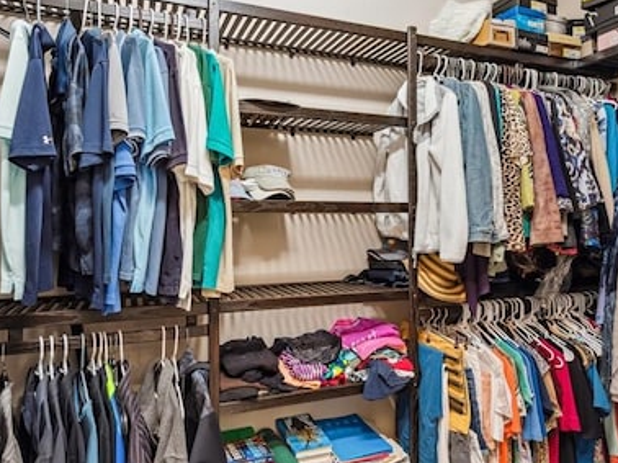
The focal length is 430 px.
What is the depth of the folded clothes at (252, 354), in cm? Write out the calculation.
Edge pixels: (219, 356), (277, 357)
Actual size ≈ 20.5 cm
Size in pixels = sqrt((277 - 219)^2 + (357 - 356)^2) = 58 px
Depth = focal length * actual size / size in pixels = 430 * 20.5 / 58 = 152.0 cm
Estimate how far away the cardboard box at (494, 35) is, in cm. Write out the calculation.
Edge pixels: (472, 41), (516, 44)
Actual size ≈ 18.4 cm
Size in pixels = sqrt((516 - 472)^2 + (44 - 41)^2) = 44 px
Depth = focal length * actual size / size in pixels = 430 * 18.4 / 44 = 179.8 cm
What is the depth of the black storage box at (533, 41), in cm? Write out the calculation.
Edge pixels: (515, 39), (547, 45)
Actual size ≈ 14.0 cm
Size in pixels = sqrt((547 - 515)^2 + (45 - 39)^2) = 33 px
Depth = focal length * actual size / size in pixels = 430 * 14.0 / 33 = 182.4 cm
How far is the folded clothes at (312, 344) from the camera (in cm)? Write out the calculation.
Edge pixels: (286, 343), (340, 348)
Actual size ≈ 20.5 cm
Size in pixels = sqrt((340 - 286)^2 + (348 - 343)^2) = 54 px
Depth = focal length * actual size / size in pixels = 430 * 20.5 / 54 = 163.2 cm
